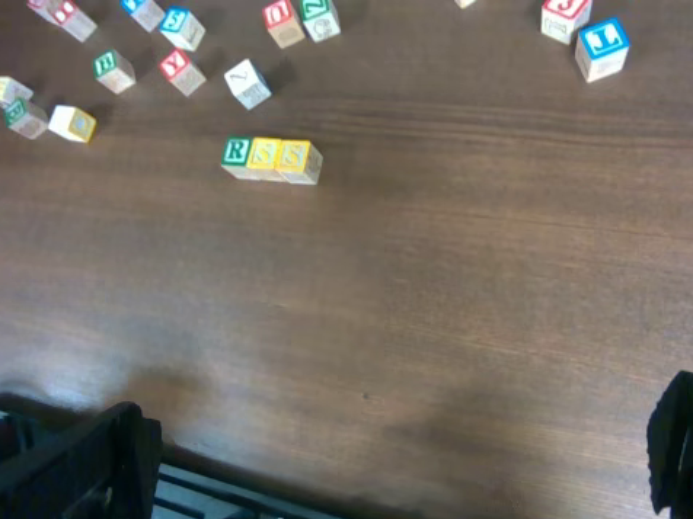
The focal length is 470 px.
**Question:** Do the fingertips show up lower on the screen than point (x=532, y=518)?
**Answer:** No

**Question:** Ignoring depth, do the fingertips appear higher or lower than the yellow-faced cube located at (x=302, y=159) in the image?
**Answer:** Lower

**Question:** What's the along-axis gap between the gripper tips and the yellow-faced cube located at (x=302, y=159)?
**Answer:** About 35.6 cm

